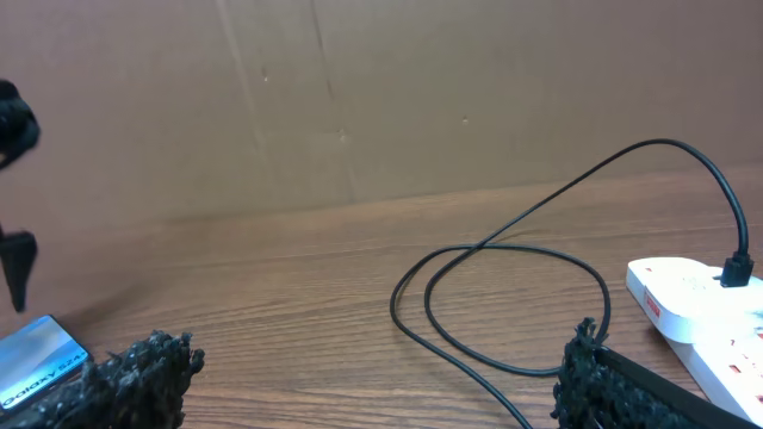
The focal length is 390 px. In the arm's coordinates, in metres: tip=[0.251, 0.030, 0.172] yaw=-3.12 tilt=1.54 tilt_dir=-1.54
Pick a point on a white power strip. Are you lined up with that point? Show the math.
White power strip: pixel (706, 315)
Where the gripper would land if lowered vertically: below the picture
Gap right in the picture ~ 0.194 m
Gap up in the picture ~ 0.129 m
Picture right, in the arm's axes = (cos(yaw), sin(yaw)) = (cos(-3.12), sin(-3.12)) = (-1.000, -0.022)
Picture up, in the arm's axes = (-sin(yaw), cos(yaw)) = (0.022, -1.000)
Move = gap right * picture right + gap up * picture up = 0.194 * (-1.000, -0.022) + 0.129 * (0.022, -1.000) = (-0.191, -0.133) m
Target = tip + move = (0.251, 0.030) + (-0.191, -0.133) = (0.060, -0.103) m
Length of the move = sqrt((-0.191)**2 + (-0.133)**2) = 0.233 m
Lined up (within 0.02 m)? 0.233 >= 0.02, so no
